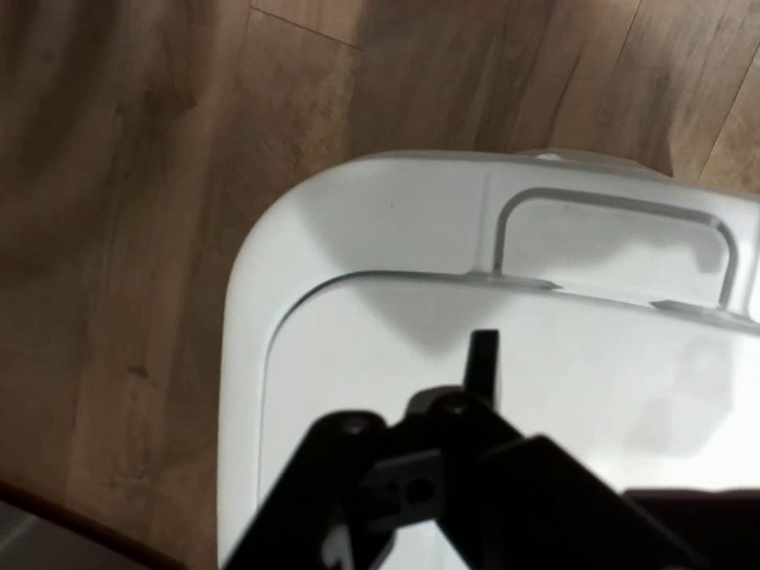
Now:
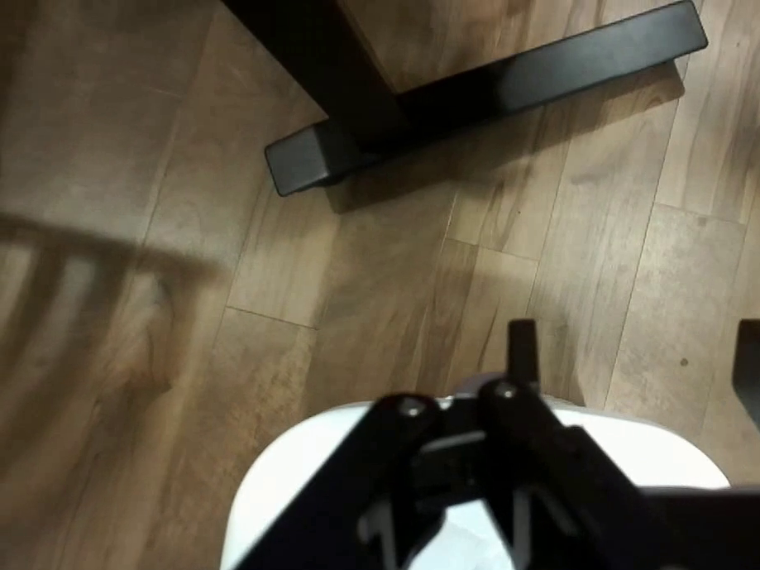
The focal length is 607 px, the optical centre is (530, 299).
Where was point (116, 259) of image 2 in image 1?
out of view
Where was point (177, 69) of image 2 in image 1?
out of view
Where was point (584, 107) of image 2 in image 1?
out of view
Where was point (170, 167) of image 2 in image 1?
out of view
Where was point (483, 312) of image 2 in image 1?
[566, 47]
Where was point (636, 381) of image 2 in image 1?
[741, 158]
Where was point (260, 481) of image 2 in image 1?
[274, 253]
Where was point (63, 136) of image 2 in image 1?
out of view
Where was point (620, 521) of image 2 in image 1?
on the gripper
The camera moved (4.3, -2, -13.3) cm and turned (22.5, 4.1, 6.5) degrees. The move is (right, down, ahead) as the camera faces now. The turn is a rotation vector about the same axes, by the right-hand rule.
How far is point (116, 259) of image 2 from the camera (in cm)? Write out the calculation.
Match in image 1: out of view, so can't triangulate
Depth by eye ≈ 95.6 cm
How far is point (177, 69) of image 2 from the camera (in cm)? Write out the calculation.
Match in image 1: out of view, so can't triangulate
Depth by eye ≈ 97.8 cm
